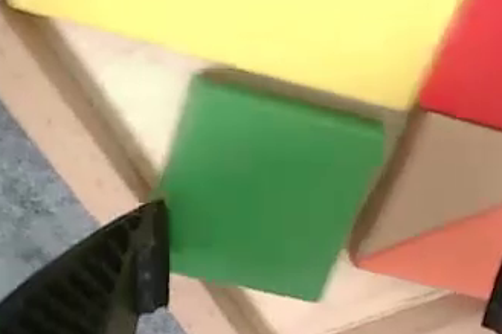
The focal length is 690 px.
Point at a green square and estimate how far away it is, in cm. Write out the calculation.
Pixel: (267, 177)
Edge pixels: (167, 166), (354, 217)
Size in pixels = sqrt((354 - 167)^2 + (217 - 166)^2) = 194 px
True size: about 3.5 cm
Distance from the camera = focal length * true size / size in pixels = 690 * 3.5 / 194 = 12.4 cm
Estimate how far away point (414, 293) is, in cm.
14.7
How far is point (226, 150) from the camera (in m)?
0.12
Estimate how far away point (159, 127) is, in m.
0.13
